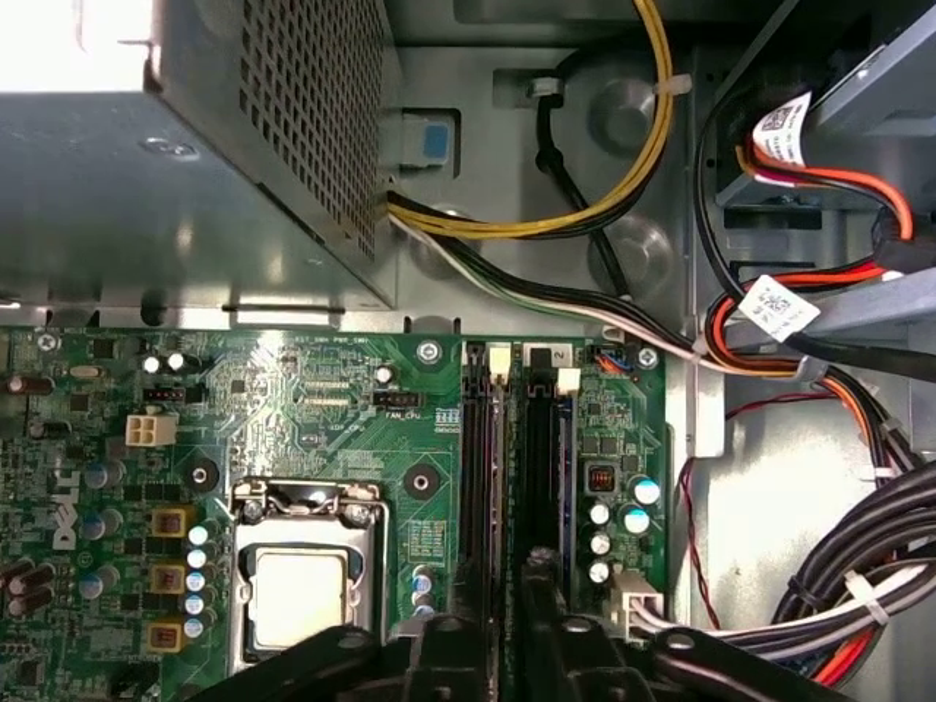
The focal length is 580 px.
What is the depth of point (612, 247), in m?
0.207
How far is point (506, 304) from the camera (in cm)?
20.4
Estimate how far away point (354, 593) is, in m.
0.185
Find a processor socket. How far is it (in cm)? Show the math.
Location: (300, 585)
Opposite edges: (233, 575), (385, 577)
Size in pixels = sqrt((385 - 233)^2 + (577 - 575)^2) = 152 px
Physical size ≈ 4.9 cm
Depth = focal length * physical size / size in pixels = 580 * 4.9 / 152 = 18.7 cm
